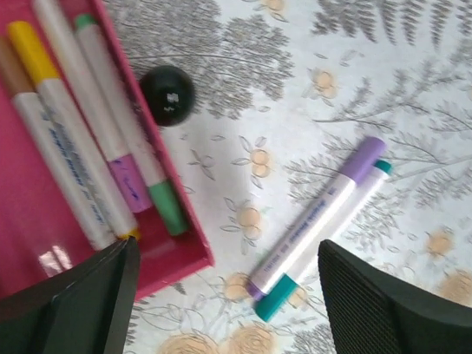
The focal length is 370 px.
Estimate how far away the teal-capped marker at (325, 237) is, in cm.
22.5
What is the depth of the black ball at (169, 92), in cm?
17.9
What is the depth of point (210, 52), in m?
0.214
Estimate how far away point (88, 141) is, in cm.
19.0
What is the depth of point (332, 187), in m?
0.227
